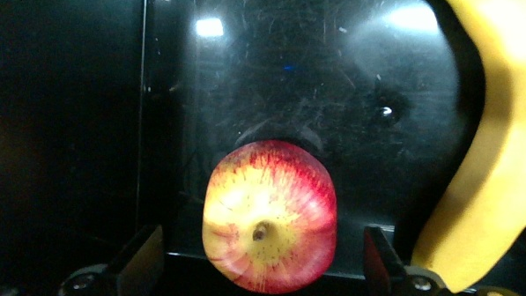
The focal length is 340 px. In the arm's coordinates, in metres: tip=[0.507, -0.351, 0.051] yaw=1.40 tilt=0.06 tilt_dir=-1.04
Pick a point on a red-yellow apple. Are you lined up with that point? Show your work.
Red-yellow apple: pixel (269, 215)
Spot straight below the gripper: (263, 245)
Error right in the picture ≈ 0.005 m
Error up in the picture ≈ 0.020 m
Picture right, in the arm's axes = (cos(yaw), sin(yaw)) = (cos(1.40), sin(1.40)) = (0.170, 0.985)
Picture up, in the arm's axes = (-sin(yaw), cos(yaw)) = (-0.985, 0.170)
Move = error right · picture right + error up · picture up = 0.005 · (0.170, 0.985) + 0.020 · (-0.985, 0.170) = (-0.019, 0.008) m
Goal = tip + move = (0.507, -0.351) + (-0.019, 0.008) = (0.488, -0.343) m
Length of the move = √((-0.019)² + 0.008²) = 0.021 m
Lined up (within 0.02 m)? 0.021 ≥ 0.02, so no
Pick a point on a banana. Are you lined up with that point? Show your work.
Banana: pixel (502, 130)
Spot straight below the gripper: (263, 245)
Error right in the picture ≈ 0.120 m
Error up in the picture ≈ 0.051 m
Picture right, in the arm's axes = (cos(yaw), sin(yaw)) = (cos(1.40), sin(1.40)) = (0.170, 0.985)
Picture up, in the arm's axes = (-sin(yaw), cos(yaw)) = (-0.985, 0.170)
Move = error right · picture right + error up · picture up = 0.120 · (0.170, 0.985) + 0.051 · (-0.985, 0.170) = (-0.030, 0.127) m
Goal = tip + move = (0.507, -0.351) + (-0.030, 0.127) = (0.477, -0.224) m
Length of the move = √((-0.030)² + 0.127²) = 0.130 m
Lined up (within 0.02 m)? 0.130 ≥ 0.02, so no
